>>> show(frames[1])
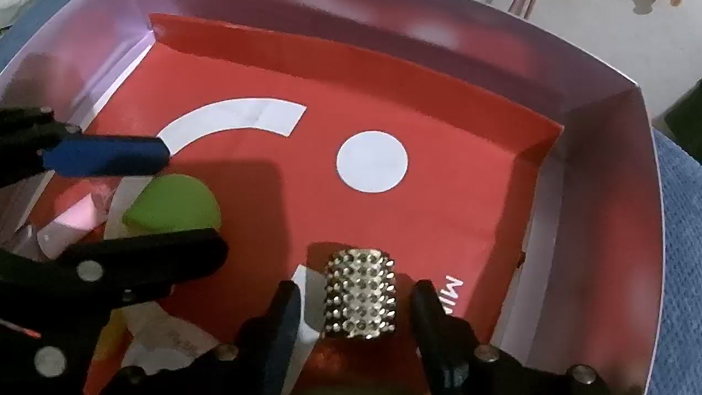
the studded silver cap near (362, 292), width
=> To fit around the studded silver cap near (362, 292), the fingers should spread 0.9 inches.
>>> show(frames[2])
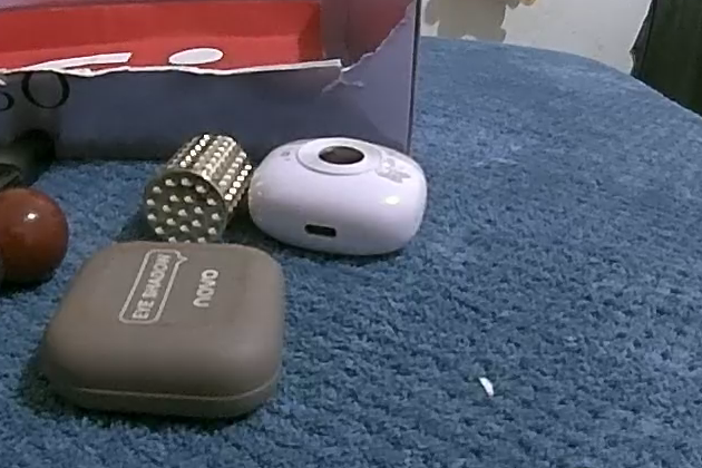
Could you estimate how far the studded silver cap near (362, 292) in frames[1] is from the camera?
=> Relative to the camera, the studded silver cap near (362, 292) in frames[1] sits at a depth of 4.2 inches.
